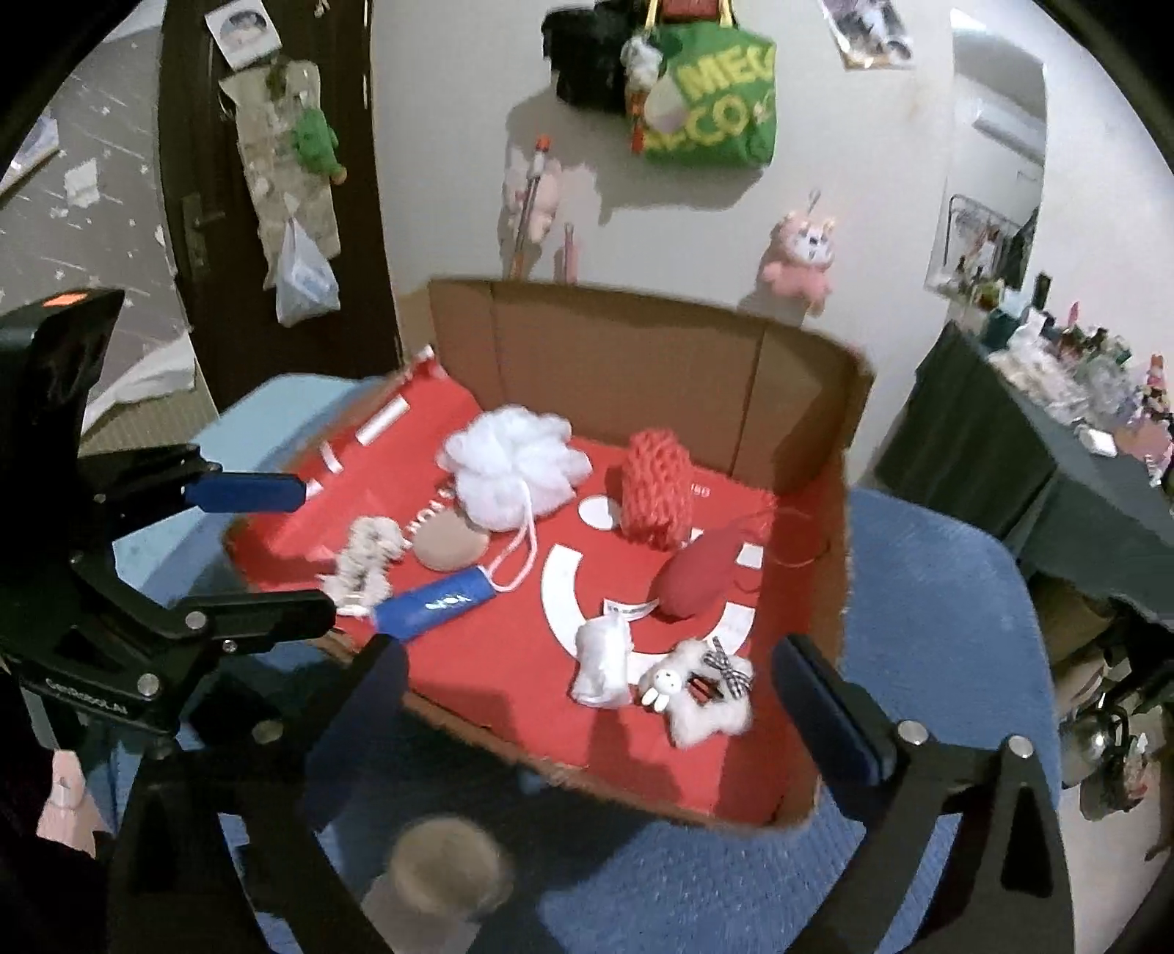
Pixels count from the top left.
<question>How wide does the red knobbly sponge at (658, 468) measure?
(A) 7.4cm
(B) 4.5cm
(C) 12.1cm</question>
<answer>B</answer>
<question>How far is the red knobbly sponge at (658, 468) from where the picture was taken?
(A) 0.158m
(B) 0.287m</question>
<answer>B</answer>
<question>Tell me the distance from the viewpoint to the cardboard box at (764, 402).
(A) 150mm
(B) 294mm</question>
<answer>B</answer>
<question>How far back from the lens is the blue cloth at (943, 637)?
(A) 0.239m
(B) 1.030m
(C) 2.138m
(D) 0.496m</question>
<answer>A</answer>
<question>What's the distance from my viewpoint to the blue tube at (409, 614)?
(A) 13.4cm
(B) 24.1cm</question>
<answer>B</answer>
